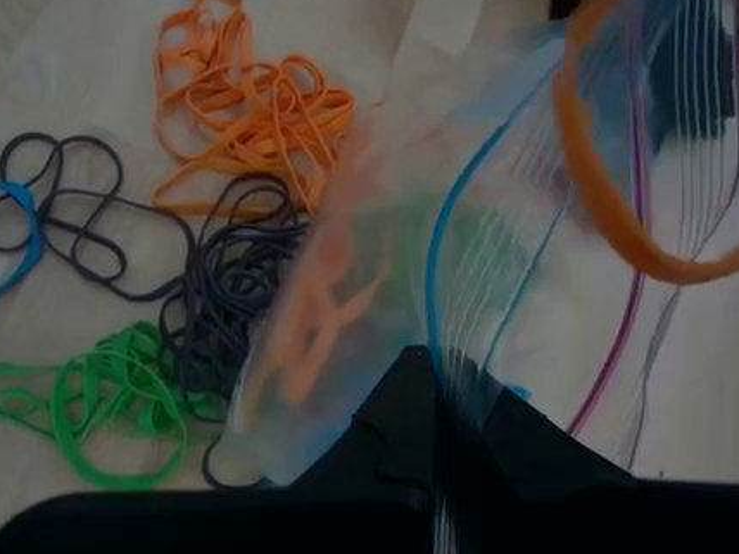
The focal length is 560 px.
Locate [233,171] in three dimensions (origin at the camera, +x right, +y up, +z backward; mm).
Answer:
(-69, 54, -289)

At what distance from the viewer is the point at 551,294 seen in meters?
0.351

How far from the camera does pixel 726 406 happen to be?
38.8cm

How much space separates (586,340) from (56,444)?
29.6 centimetres

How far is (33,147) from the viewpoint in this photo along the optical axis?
10.17 inches

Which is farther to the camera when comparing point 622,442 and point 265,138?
point 622,442

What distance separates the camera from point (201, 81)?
11.47 inches

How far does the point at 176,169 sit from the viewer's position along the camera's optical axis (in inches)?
10.95

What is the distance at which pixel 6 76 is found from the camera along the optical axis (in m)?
0.260

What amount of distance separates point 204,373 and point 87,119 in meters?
0.135

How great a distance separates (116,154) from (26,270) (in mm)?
68

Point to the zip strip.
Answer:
[472,361]

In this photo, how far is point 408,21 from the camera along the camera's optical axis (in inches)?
13.90

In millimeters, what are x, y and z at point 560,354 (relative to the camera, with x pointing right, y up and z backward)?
(118, -48, -345)

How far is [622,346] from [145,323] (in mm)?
290

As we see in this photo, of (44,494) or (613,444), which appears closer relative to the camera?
(44,494)

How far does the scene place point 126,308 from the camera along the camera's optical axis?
25.9cm

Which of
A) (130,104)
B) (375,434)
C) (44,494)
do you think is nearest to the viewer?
(375,434)
